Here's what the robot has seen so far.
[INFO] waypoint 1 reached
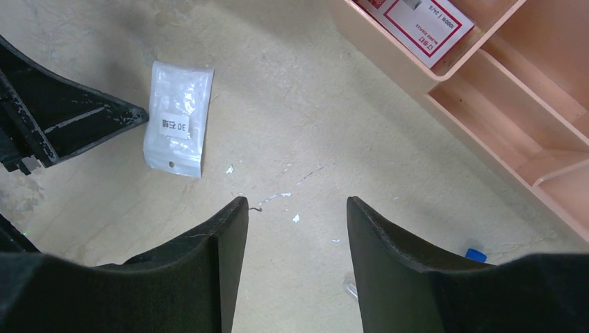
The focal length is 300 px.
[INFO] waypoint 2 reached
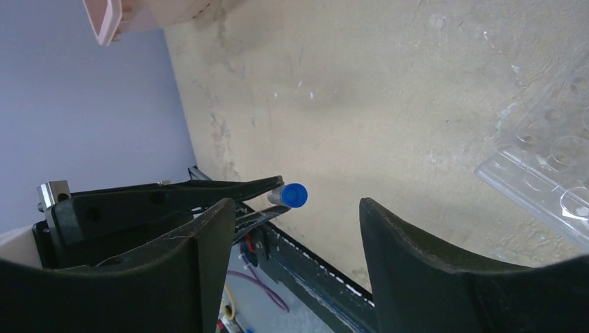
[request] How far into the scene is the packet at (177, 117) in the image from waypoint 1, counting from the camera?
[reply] 10.5 in
